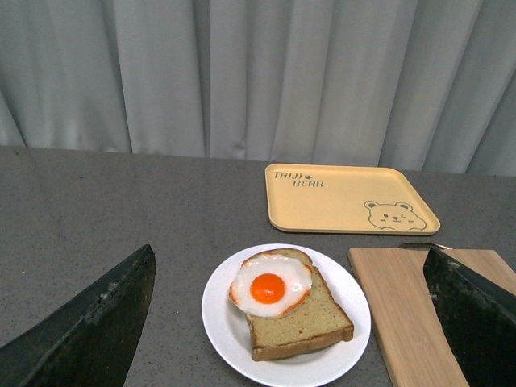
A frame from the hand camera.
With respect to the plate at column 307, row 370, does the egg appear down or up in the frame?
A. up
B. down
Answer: A.
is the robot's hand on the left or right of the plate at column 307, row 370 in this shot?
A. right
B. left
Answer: B.
